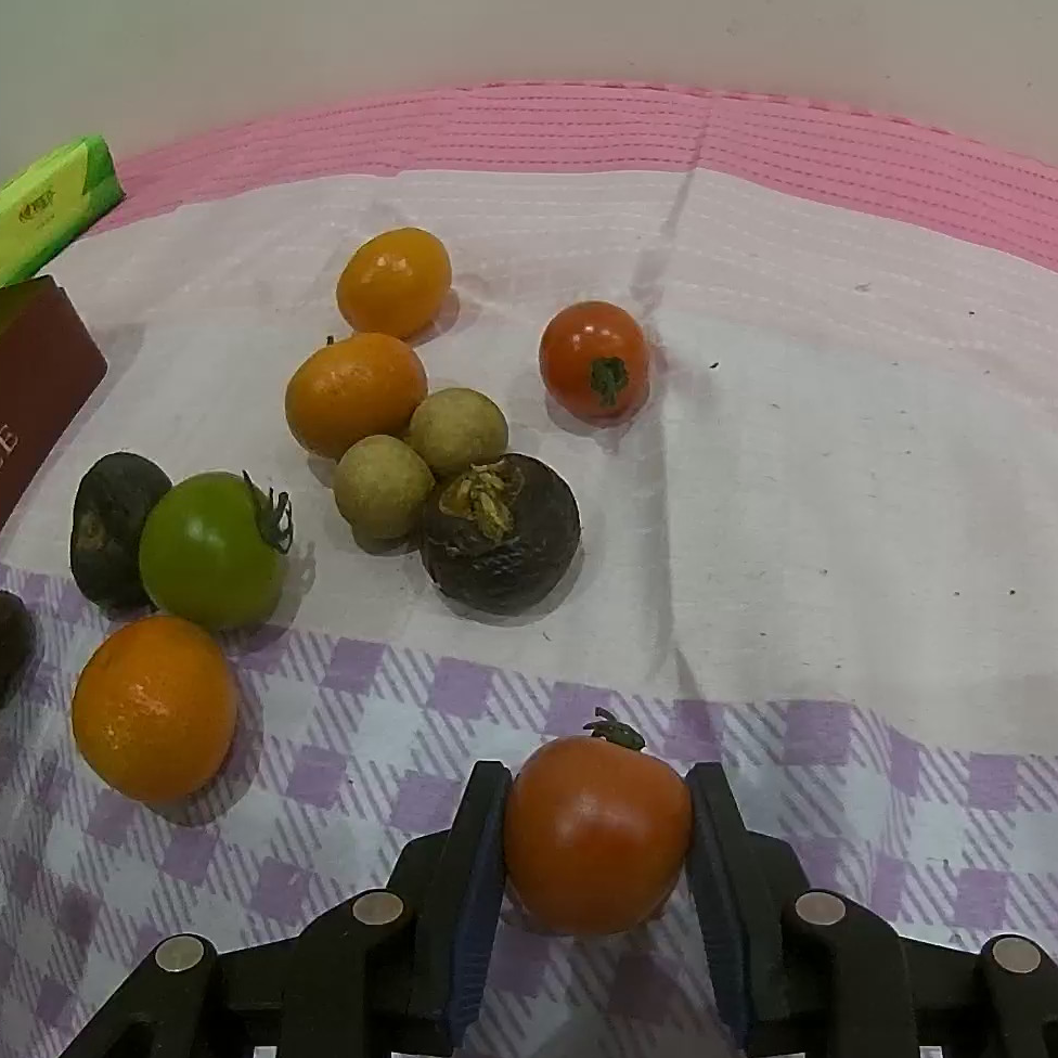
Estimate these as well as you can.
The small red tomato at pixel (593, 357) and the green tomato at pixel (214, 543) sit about 100 mm from each other.
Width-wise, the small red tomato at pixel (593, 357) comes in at 28 mm.
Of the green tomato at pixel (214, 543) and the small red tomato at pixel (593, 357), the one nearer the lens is the green tomato.
